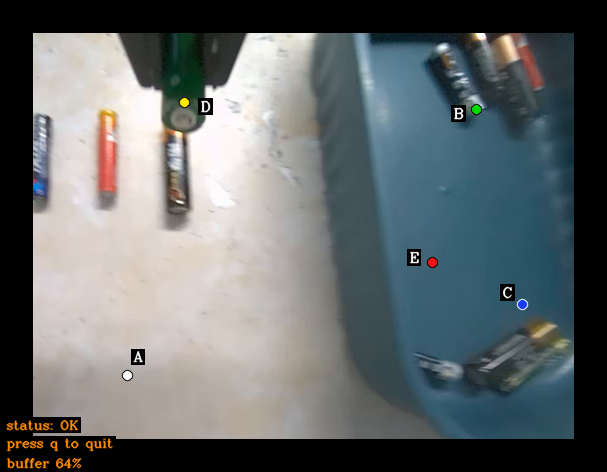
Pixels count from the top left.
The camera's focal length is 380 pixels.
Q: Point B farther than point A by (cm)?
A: approximately 8.7 centimeters
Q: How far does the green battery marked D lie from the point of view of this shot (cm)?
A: approximately 7.9 centimeters
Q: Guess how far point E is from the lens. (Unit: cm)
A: approximately 23.8 centimeters
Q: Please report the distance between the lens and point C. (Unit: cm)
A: approximately 24.9 centimeters
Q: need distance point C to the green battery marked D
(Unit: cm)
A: approximately 23.1 centimeters
